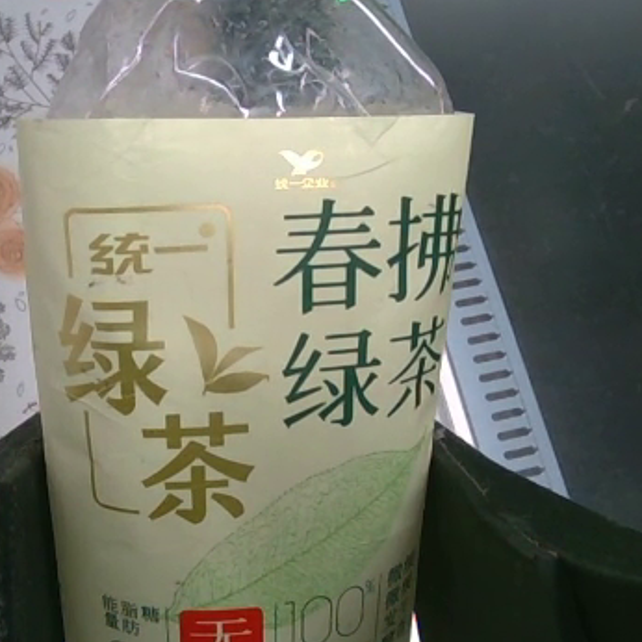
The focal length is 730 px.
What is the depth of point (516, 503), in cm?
9.0
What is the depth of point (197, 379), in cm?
8.9
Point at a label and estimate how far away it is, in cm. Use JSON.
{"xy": [242, 279], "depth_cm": 8.6}
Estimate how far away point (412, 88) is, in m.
0.097
